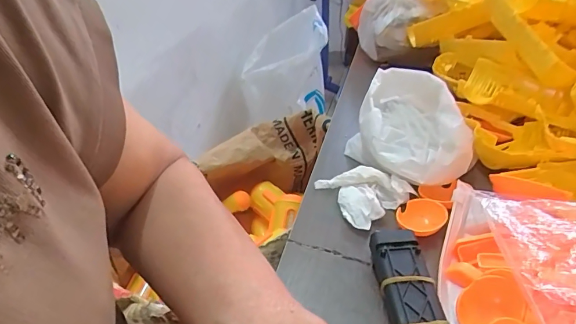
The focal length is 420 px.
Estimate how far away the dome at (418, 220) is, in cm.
33.9
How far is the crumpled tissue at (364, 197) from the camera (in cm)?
36.7
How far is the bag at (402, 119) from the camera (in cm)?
40.6
